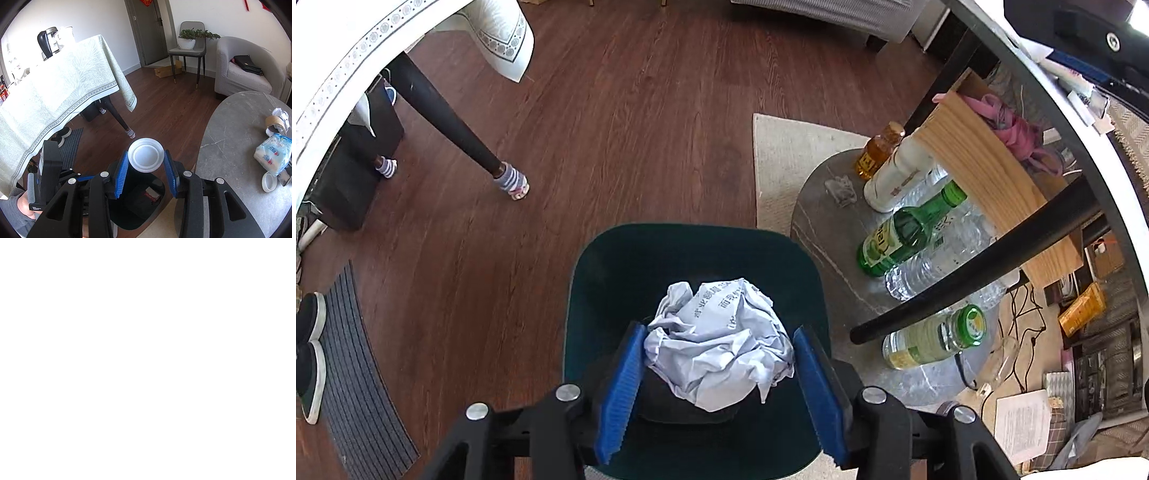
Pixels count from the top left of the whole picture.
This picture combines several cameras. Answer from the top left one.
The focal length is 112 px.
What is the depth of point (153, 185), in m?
0.512
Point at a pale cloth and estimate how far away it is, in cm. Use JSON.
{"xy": [64, 82], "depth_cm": 32.9}
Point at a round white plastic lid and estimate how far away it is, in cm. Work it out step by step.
Position in the image: (145, 157)
Edge pixels: (146, 137), (146, 172)
Size in pixels = 172 - 137 = 35 px
True size ≈ 4.0 cm
Distance from the camera = focal length * true size / size in pixels = 112 * 4.0 / 35 = 12.8 cm
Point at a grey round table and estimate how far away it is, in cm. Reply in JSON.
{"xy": [228, 146], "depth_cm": 12.4}
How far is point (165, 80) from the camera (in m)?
1.457
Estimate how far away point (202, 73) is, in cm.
138.3
